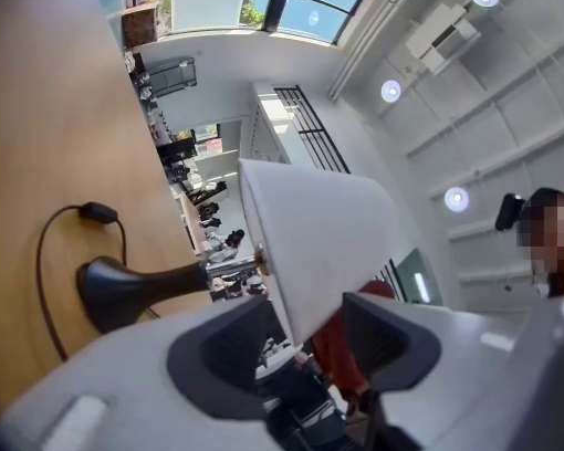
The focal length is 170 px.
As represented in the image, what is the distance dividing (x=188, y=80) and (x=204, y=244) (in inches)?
120.15

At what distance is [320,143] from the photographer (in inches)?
129.74

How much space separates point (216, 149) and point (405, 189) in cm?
566.9

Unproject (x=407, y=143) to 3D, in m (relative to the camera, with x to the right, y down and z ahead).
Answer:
(3.478, -2.302, 3.570)

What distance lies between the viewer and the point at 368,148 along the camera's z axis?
3.557m

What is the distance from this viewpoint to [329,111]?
363.3 centimetres

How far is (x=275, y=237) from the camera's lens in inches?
4.92

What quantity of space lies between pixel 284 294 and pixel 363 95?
6.242m

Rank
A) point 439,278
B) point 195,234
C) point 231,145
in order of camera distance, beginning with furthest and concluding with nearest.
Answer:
point 231,145, point 439,278, point 195,234

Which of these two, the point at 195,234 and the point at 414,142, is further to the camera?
the point at 414,142

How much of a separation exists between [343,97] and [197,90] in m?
3.891

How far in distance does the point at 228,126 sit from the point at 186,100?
1.565 meters

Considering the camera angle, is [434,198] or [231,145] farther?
[231,145]

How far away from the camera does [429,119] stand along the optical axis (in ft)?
9.032

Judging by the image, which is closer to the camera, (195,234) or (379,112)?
(195,234)

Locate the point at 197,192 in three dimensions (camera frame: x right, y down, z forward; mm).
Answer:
(-3255, -1215, 6019)

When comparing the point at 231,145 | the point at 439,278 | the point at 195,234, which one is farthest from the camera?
the point at 231,145

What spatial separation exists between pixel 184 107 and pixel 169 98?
0.410 metres

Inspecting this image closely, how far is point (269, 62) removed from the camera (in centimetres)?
267.6

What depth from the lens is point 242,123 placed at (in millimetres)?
4170

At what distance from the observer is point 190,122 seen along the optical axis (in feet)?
11.199

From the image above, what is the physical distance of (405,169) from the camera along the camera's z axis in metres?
3.638

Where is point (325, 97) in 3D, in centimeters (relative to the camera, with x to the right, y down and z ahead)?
(114.1, -353.6, 375.6)
